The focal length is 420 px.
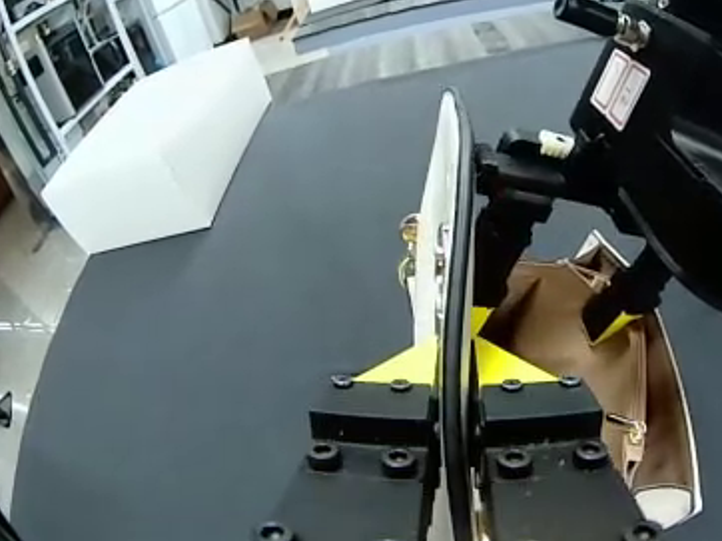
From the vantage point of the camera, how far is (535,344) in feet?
0.869

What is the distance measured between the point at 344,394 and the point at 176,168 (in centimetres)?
51.1

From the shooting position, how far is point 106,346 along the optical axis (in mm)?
489

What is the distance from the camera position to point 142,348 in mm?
466

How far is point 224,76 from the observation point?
0.636m

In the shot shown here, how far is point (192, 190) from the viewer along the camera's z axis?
545mm

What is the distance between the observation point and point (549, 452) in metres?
0.071

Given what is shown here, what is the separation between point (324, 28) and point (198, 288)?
955 mm

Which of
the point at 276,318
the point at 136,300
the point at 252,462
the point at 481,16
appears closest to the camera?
the point at 252,462

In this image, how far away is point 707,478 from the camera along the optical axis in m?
0.194

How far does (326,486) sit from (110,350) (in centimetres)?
52.9

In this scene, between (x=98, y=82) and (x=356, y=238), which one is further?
(x=98, y=82)

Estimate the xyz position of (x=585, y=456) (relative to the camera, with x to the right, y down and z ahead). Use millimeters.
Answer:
(38, 36, 65)

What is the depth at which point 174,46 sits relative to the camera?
12.355 feet

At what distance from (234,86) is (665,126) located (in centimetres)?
70.2

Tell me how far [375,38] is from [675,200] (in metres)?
1.190

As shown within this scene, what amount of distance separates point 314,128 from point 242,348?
15.97 inches

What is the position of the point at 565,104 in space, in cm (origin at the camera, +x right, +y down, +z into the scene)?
(28.1, -22.7, 50.4)

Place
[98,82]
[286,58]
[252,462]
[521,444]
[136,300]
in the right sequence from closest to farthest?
[521,444], [252,462], [136,300], [98,82], [286,58]

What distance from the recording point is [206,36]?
4.323 meters

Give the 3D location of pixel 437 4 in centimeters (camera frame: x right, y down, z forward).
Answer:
(19.2, -74.8, 101.5)

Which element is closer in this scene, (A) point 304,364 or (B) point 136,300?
(A) point 304,364

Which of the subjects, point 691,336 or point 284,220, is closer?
point 691,336
